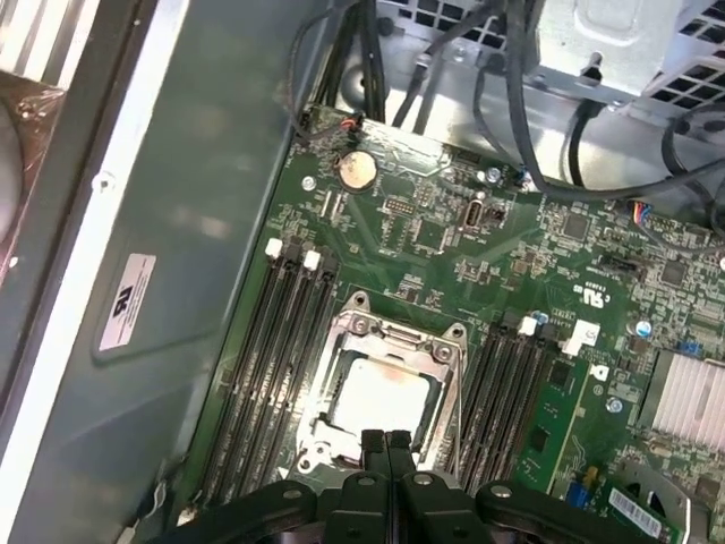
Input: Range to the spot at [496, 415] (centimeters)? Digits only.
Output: 23.9
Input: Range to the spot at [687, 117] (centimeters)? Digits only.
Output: 25.4
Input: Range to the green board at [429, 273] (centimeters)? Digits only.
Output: 24.4
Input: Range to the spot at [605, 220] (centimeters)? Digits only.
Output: 24.4
